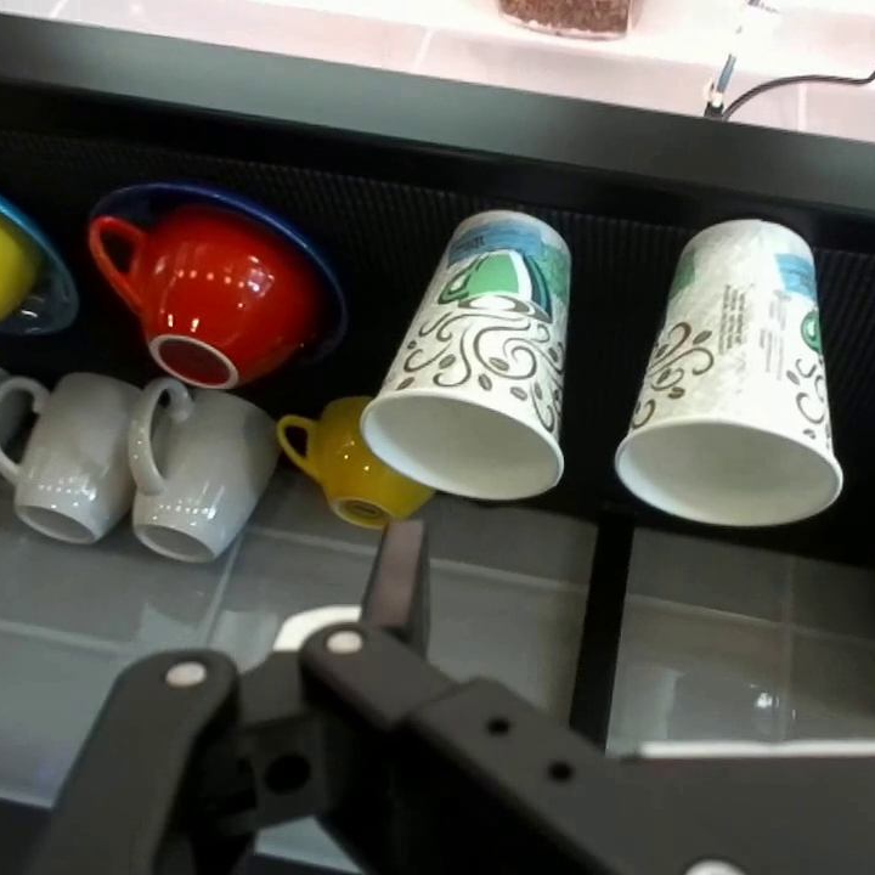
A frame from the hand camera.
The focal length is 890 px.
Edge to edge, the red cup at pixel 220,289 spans 8.0 cm.
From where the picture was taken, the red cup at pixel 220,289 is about 42.7 cm away.
